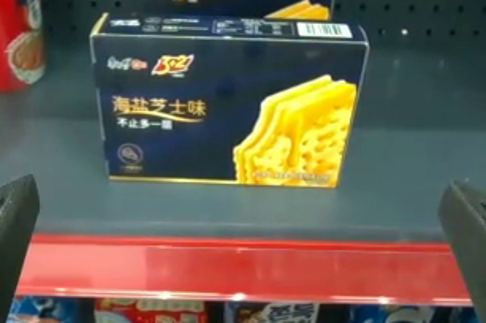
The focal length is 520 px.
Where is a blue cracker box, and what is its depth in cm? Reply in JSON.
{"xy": [230, 100], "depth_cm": 30.4}
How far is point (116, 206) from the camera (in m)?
0.326
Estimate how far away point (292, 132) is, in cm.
31.7
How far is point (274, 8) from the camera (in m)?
0.392
